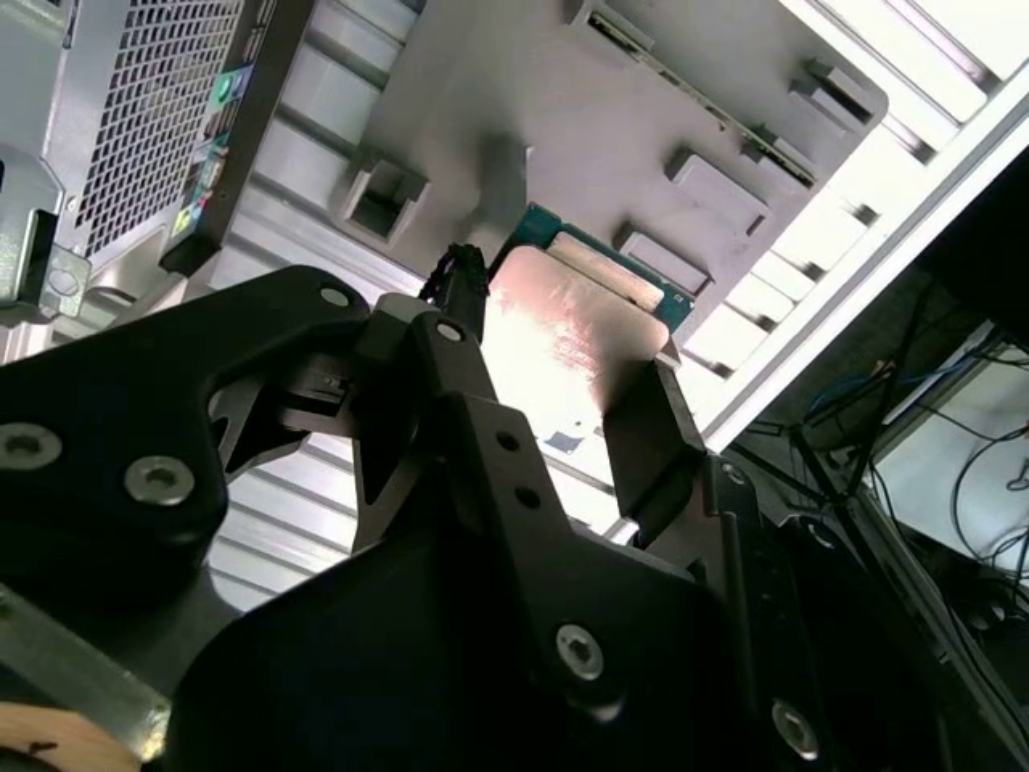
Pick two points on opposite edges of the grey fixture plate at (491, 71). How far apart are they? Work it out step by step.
Physical size: about 21.5 cm
Edge pixels: (388, 84), (812, 193)
Apparent size = sqrt((812 - 388)^2 + (193 - 84)^2) = 438 px
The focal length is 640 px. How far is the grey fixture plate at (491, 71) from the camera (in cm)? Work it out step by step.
Distance = focal length * physical size / apparent size = 640 * 21.5 / 438 = 31.4 cm
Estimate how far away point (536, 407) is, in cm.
16.0
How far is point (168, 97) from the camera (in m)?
0.23
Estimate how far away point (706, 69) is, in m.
0.31
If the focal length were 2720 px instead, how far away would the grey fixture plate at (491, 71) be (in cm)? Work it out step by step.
Distance = focal length * physical size / apparent size = 2720 * 21.5 / 438 = 133.5 cm
